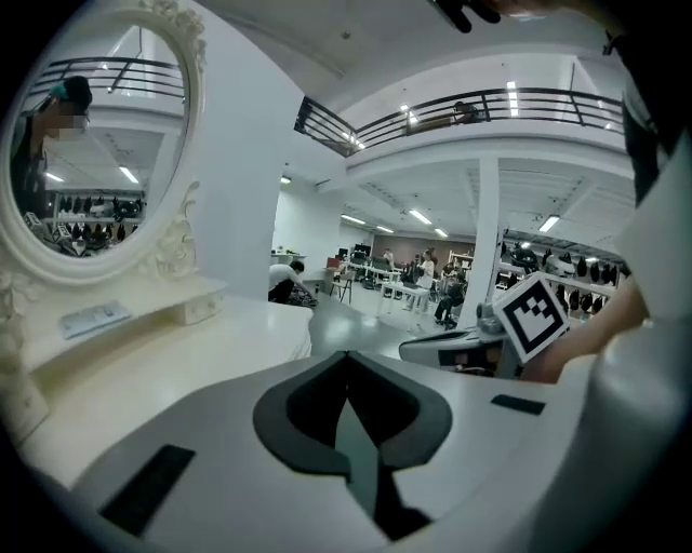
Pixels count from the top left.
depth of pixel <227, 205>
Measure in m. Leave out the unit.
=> 0.598
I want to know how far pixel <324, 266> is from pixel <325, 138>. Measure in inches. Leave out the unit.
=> 128.6
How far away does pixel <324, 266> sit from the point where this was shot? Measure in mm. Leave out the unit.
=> 4812
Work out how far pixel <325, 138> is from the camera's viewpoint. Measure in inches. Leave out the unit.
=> 108.8
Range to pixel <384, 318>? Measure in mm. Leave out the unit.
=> 3445
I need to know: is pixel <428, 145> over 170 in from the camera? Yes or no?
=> no
